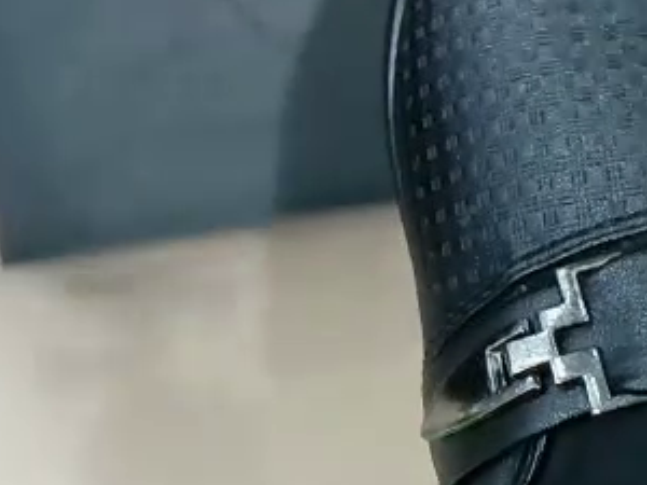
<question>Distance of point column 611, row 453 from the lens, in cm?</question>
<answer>9.5 centimeters or so.</answer>
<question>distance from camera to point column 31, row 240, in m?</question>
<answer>Around 0.317 meters.</answer>
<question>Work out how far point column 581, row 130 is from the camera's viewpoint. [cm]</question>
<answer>It's about 10.7 centimeters away.</answer>
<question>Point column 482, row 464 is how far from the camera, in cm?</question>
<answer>It's roughly 10.8 centimeters from the lens.</answer>
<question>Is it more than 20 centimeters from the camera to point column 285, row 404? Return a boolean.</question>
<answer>true</answer>
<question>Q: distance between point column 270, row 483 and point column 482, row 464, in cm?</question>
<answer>Looks like 27.8 centimeters.</answer>
